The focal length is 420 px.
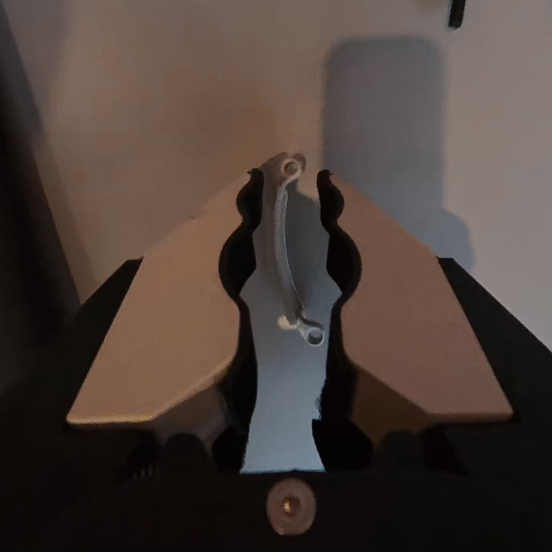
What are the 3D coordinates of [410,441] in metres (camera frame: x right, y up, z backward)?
(0.019, -0.023, -0.063)

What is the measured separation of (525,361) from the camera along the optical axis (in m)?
0.073

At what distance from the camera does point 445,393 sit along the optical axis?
0.227 ft

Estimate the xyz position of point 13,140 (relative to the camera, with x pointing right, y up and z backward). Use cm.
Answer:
(-11.8, 6.3, -18.9)

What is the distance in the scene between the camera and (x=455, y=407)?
6.7 cm

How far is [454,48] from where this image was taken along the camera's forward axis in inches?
5.93

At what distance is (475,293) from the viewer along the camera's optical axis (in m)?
0.085

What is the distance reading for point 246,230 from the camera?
10.6cm

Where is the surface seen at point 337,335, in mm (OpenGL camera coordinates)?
(12, -10, -79)

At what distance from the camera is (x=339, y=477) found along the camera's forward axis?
0.057m

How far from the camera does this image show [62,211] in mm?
193

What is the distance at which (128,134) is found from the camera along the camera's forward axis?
182 millimetres
